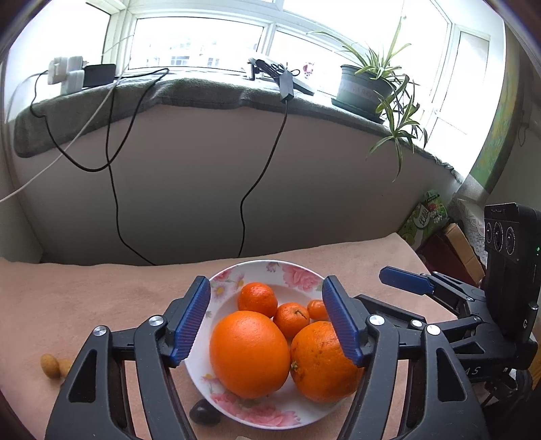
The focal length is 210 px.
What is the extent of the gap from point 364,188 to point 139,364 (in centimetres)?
54.0

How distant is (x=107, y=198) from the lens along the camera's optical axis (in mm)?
270

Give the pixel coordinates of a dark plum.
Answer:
[203, 411]

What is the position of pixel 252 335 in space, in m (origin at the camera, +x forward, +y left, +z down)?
(0.132, 0.010, 0.078)

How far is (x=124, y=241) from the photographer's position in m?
0.335

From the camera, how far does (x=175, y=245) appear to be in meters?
0.391

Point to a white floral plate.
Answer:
(298, 276)

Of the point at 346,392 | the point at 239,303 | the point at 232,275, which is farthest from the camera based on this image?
the point at 232,275

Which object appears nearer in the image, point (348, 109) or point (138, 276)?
point (138, 276)

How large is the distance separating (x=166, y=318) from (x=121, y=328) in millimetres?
146

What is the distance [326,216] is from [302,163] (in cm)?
18.1

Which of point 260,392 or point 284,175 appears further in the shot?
point 284,175

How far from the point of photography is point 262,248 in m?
0.493

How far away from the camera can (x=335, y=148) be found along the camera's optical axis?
370 mm

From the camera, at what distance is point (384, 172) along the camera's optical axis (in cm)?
46.8

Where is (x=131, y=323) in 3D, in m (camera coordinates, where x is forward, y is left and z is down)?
(0.162, 0.139, 0.101)

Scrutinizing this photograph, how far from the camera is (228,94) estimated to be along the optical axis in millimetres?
248

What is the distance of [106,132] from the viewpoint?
20.8 centimetres

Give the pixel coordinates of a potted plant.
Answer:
[372,88]

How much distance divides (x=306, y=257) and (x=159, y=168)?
258mm
